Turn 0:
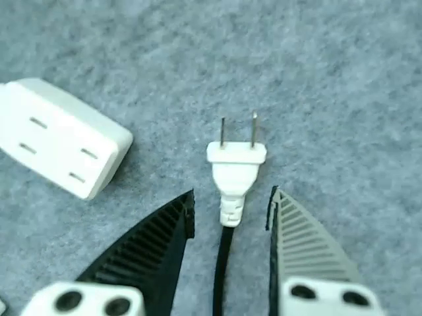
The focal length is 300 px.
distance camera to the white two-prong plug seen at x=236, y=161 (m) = 0.125
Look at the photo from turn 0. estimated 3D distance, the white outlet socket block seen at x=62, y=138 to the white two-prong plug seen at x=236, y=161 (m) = 0.070
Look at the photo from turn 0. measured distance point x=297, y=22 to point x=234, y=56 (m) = 0.026
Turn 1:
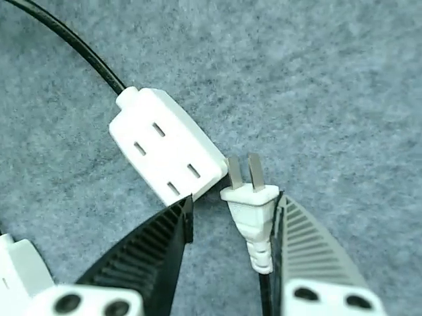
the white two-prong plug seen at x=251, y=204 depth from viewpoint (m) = 0.117
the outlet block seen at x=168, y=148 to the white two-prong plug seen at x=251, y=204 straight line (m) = 0.041
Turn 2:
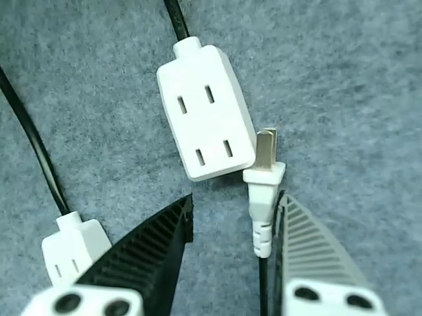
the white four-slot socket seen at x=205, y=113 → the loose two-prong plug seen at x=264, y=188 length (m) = 0.037
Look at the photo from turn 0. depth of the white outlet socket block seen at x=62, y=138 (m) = 0.117
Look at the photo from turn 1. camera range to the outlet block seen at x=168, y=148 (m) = 0.125
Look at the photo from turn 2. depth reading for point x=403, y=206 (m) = 0.119
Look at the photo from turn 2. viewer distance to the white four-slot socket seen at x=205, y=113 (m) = 0.116
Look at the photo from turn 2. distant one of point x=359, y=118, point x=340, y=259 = point x=359, y=118
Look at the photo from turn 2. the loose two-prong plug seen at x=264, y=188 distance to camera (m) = 0.118
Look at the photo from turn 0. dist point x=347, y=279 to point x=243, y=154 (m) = 0.061
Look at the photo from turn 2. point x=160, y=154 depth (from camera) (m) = 0.148
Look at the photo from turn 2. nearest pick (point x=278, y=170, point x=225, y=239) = point x=278, y=170
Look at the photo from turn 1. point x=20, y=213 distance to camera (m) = 0.179
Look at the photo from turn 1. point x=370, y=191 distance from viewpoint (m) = 0.124
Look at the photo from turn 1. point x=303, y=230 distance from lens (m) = 0.100
